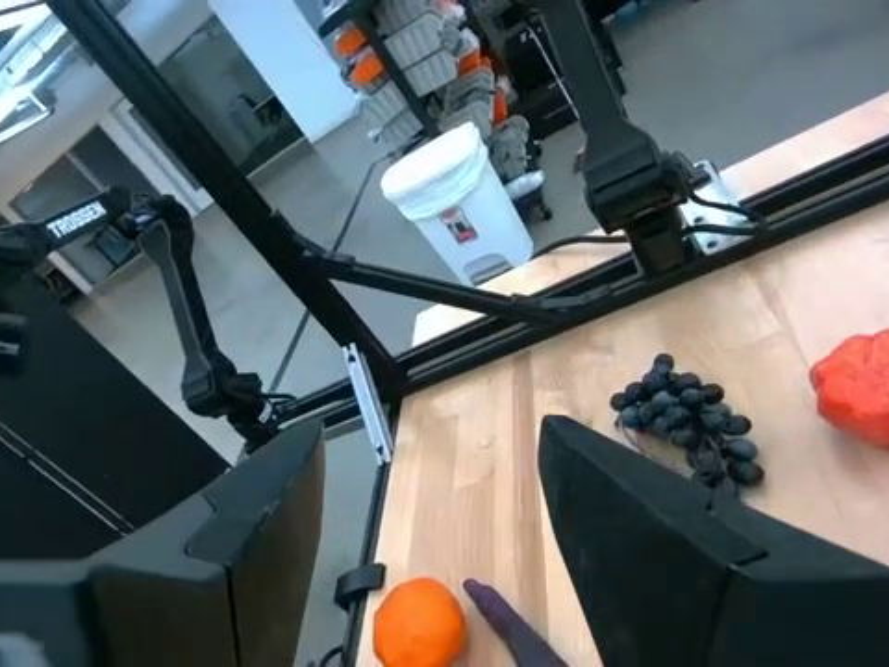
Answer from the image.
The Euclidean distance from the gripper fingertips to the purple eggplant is 0.397 m.
